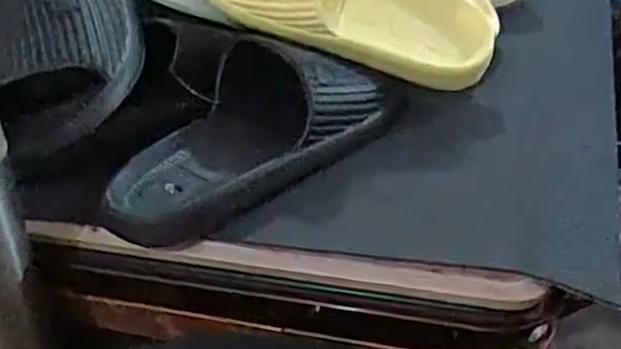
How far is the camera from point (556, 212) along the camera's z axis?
0.633 metres

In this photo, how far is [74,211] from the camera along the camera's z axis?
496 mm

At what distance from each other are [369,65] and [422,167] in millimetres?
90

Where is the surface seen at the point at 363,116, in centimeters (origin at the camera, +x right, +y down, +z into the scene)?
(3.9, -4.1, 53.1)

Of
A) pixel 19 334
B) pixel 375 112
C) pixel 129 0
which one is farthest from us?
pixel 129 0

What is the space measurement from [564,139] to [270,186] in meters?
0.258

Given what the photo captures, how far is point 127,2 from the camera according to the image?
1.930 ft

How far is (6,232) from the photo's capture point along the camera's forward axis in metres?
0.452

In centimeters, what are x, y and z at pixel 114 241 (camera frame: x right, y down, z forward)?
(-12.6, 4.4, 47.1)

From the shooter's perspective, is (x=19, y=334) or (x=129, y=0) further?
(x=129, y=0)

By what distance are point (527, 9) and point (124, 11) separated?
1.196 ft

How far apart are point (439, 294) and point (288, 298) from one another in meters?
0.093

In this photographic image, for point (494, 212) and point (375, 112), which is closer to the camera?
point (375, 112)

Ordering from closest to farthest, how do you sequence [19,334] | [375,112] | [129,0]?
1. [19,334]
2. [375,112]
3. [129,0]

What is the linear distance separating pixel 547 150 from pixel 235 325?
296 millimetres

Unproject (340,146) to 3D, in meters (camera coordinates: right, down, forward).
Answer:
(0.022, -0.020, 0.527)

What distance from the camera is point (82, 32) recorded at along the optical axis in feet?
1.702

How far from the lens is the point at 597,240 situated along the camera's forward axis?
0.649 m

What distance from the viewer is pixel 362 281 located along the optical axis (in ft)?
1.390

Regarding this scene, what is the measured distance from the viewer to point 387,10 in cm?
57.7

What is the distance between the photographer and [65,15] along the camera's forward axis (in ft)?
1.687

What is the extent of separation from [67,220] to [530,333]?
307 millimetres
